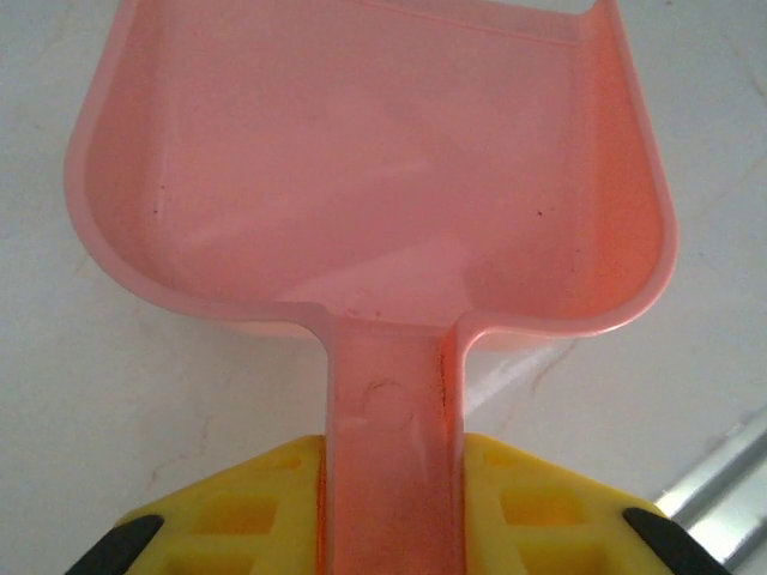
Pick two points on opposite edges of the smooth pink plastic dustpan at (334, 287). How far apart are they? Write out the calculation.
Actual size ~ 11.0 cm
Edges: (127, 287), (662, 287)
Size in pixels = 662 - 127 = 535 px
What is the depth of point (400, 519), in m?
0.077
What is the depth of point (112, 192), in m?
0.107
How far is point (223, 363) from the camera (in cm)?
13.3
